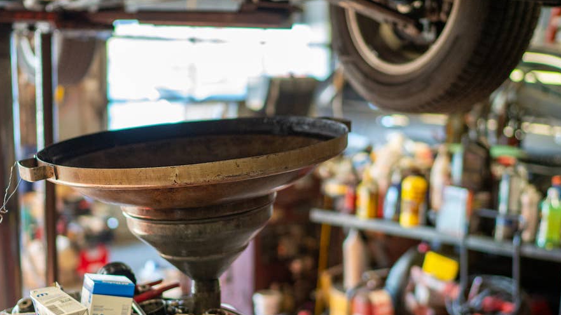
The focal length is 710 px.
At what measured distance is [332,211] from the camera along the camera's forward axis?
4.26m

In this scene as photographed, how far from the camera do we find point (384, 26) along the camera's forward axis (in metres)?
2.97

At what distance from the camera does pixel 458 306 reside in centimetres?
346

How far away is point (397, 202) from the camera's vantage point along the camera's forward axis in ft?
12.6

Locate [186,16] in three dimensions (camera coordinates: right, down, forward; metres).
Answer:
(-0.42, -0.62, 3.16)

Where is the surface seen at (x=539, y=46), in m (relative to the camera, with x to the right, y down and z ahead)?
(1.62, -0.69, 4.51)

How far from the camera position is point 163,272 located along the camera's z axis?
15.7 feet

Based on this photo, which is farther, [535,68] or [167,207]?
[535,68]

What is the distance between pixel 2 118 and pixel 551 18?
4.33 meters

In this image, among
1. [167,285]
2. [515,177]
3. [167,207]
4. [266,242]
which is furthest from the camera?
[266,242]

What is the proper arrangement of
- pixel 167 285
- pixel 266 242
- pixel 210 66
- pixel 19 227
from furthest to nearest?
pixel 210 66, pixel 266 242, pixel 19 227, pixel 167 285

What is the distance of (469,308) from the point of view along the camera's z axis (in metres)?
3.39

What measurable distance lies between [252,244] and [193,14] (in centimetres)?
153

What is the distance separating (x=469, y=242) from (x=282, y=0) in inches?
58.7

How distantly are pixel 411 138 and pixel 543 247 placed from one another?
2.13 metres

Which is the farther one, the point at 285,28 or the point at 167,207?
the point at 285,28

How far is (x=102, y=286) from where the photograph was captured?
61.9 inches

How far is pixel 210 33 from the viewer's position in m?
8.16

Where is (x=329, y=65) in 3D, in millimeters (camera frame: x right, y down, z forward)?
(616, -1166, 9107)

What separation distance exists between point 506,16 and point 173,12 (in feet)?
5.00

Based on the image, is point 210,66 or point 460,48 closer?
point 460,48

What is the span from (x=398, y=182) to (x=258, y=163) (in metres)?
2.52

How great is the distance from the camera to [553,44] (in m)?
4.66
